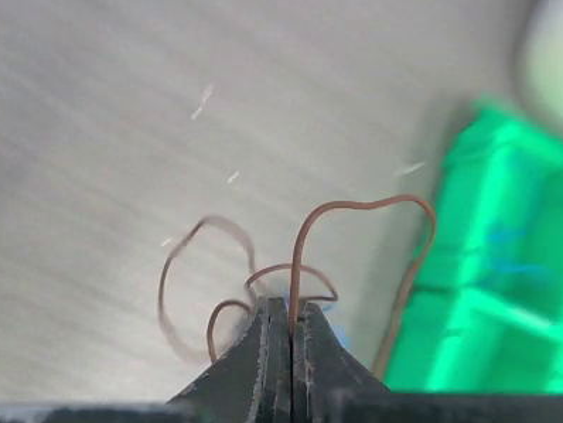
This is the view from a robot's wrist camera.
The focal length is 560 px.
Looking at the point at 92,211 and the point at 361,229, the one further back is the point at 361,229.
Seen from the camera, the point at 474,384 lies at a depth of 49.3 cm.
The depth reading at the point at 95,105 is 41.2 cm.
